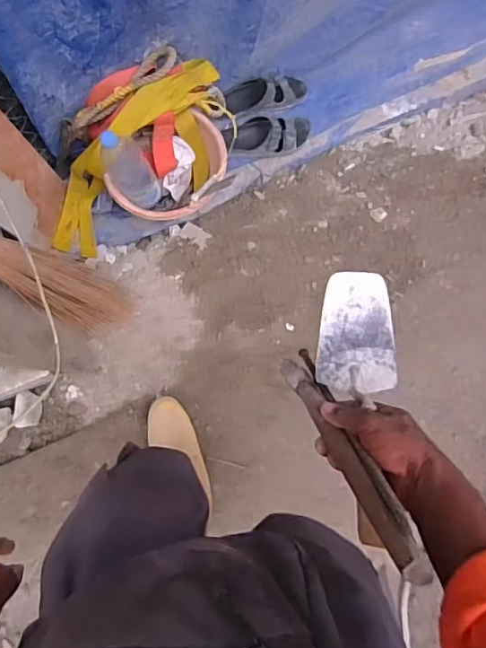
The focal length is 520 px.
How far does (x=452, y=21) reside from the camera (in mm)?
1403

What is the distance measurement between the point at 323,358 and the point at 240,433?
66.5 cm

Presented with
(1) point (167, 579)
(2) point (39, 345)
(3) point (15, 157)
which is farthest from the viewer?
(2) point (39, 345)

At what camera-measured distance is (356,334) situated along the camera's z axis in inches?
26.07

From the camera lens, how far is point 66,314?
1.10 meters

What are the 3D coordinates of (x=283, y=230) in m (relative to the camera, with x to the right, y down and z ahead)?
(0.096, -0.256, 1.390)

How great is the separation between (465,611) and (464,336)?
3.367ft

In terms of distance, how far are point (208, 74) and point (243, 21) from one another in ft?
0.48

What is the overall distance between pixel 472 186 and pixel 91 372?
43.50 inches

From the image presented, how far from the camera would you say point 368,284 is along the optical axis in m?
0.67

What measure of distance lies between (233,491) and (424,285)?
0.68 meters

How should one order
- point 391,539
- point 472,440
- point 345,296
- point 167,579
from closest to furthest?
point 167,579, point 391,539, point 345,296, point 472,440

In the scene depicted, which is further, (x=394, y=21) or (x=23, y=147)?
(x=394, y=21)

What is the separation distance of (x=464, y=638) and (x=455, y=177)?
1256 mm

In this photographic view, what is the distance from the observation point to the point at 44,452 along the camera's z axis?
49.41 inches

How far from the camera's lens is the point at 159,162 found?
1.15 meters

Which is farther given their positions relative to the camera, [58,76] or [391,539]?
[58,76]

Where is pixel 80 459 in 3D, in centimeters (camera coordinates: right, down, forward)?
(-39.7, 31.6, 124.5)

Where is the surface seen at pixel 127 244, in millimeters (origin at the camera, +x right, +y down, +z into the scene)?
(-305, -209, 1299)

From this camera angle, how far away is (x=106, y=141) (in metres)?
0.93

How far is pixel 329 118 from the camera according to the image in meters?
1.37

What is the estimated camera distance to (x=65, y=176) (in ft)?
4.13

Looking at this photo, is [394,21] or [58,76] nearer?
[58,76]
